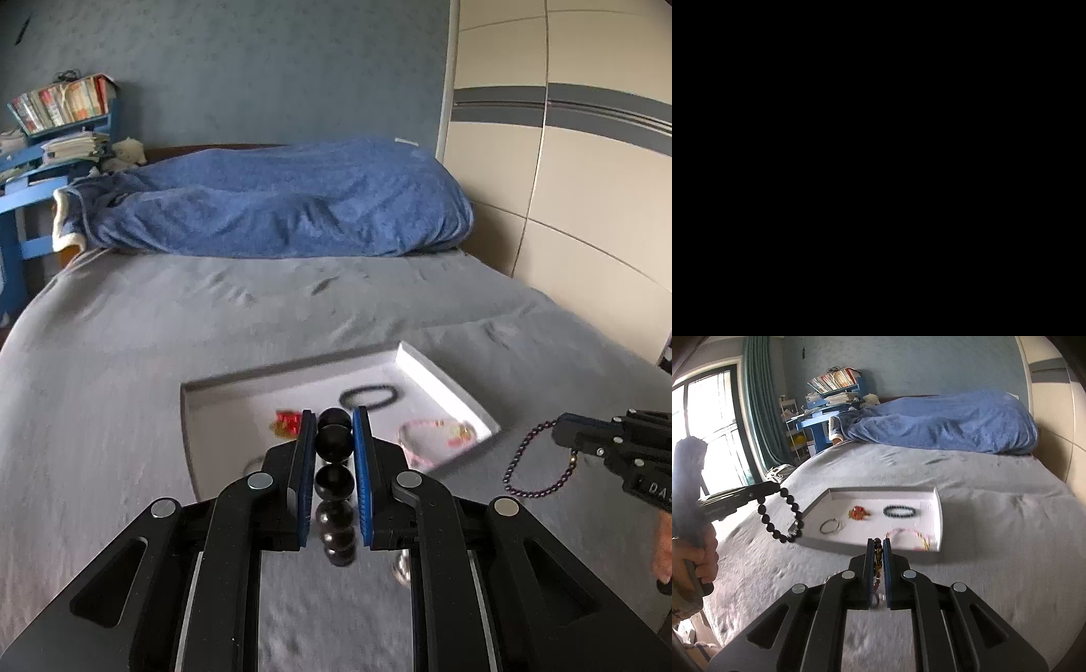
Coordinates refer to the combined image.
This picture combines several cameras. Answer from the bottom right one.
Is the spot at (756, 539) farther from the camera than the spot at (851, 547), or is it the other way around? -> spot at (756, 539)
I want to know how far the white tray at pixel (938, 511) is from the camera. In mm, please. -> 282
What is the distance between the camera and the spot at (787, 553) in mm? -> 290
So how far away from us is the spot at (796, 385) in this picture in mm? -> 1570
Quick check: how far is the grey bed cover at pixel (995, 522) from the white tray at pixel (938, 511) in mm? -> 140
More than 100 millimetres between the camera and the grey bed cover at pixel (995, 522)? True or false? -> True.
